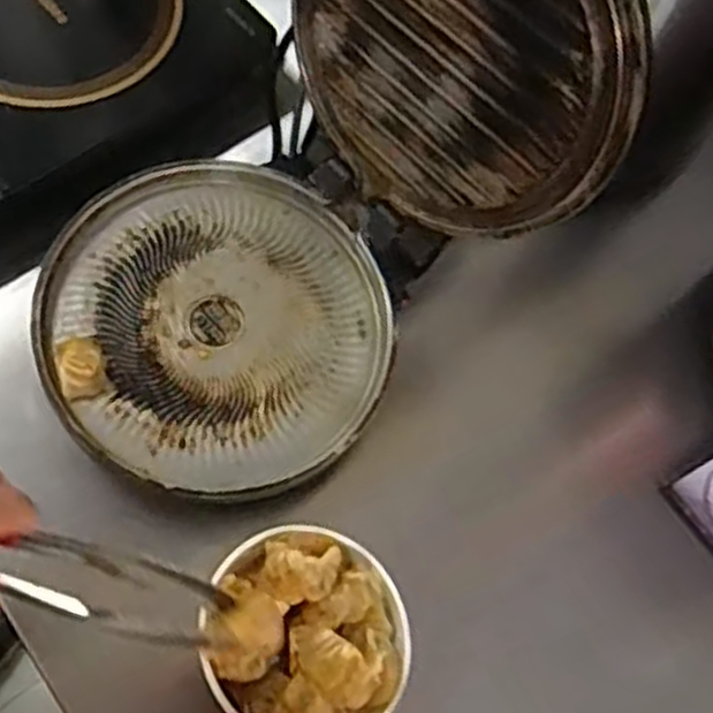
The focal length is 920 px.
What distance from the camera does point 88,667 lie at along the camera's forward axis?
61.2 cm

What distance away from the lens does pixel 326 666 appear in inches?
19.90

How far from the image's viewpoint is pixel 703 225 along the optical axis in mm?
906

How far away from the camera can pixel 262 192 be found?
27.07 inches

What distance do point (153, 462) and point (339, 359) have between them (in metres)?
0.147

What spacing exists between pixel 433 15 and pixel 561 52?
86mm

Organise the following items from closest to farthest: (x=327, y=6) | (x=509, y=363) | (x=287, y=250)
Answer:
1. (x=327, y=6)
2. (x=287, y=250)
3. (x=509, y=363)

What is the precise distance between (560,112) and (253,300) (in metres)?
0.247

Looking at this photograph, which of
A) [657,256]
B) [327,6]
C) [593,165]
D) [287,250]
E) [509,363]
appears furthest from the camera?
[509,363]

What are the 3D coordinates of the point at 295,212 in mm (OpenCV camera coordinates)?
(-47, -109, 687)

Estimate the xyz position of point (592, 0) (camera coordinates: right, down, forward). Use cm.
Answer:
(12.5, -19.0, 49.7)

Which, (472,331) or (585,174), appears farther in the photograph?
(472,331)

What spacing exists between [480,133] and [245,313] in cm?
20.3

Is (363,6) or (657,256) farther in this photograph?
(657,256)

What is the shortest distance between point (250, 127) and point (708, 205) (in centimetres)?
43.5

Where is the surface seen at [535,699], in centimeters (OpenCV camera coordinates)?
(12.4, 24.5, 70.7)

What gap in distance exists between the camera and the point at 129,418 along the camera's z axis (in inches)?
23.90

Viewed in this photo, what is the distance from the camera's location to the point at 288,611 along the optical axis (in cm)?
52.9

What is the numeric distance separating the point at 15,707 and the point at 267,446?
89.3 centimetres

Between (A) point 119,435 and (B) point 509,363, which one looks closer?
(A) point 119,435

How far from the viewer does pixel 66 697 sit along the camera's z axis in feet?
1.995

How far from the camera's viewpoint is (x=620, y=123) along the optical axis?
522 millimetres

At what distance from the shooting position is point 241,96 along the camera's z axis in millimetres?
764
